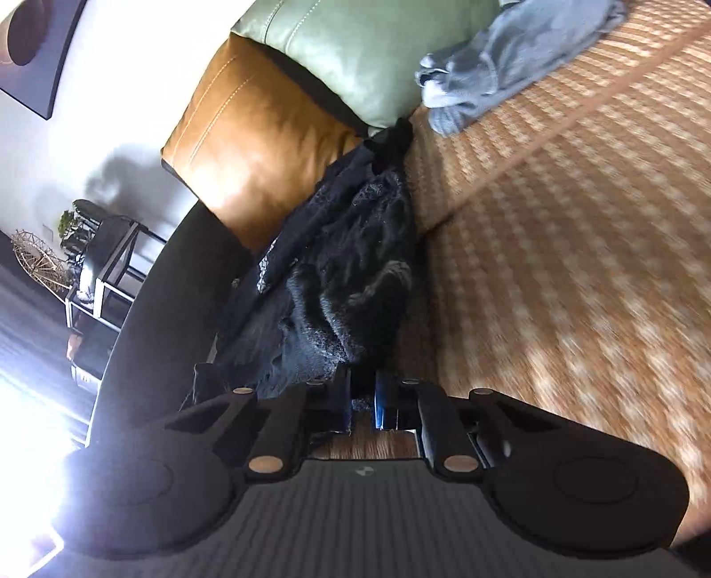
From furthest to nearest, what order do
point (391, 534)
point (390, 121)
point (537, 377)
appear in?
point (390, 121)
point (537, 377)
point (391, 534)

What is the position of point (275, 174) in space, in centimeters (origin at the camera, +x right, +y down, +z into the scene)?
(-17.8, -24.1, 60.4)

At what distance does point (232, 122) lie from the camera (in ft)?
1.79

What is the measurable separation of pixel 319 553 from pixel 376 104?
1.966 ft

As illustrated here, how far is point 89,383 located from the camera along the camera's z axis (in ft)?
3.85

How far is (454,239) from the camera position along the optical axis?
22.3 cm

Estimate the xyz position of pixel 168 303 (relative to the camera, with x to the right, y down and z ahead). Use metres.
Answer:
(-0.483, 0.018, 0.710)

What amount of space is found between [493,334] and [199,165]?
0.71m

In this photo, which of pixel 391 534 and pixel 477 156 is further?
pixel 477 156

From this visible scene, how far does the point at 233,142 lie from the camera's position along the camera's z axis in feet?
1.88

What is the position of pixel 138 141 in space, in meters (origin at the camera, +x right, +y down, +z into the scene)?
(-0.726, -0.494, 0.787)

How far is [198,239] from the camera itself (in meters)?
0.84

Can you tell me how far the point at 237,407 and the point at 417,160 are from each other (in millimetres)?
328

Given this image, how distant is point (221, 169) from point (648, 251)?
720 millimetres

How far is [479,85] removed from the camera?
236mm

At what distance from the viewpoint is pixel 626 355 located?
0.10 m

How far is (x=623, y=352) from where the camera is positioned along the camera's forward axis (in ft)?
0.33

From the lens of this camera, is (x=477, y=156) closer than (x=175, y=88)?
Yes

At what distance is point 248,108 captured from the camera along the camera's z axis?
0.53m

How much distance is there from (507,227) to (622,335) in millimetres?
103

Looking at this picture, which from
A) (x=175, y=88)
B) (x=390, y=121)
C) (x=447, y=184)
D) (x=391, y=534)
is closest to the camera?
(x=391, y=534)

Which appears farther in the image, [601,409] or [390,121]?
[390,121]

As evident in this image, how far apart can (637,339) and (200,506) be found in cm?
14.7
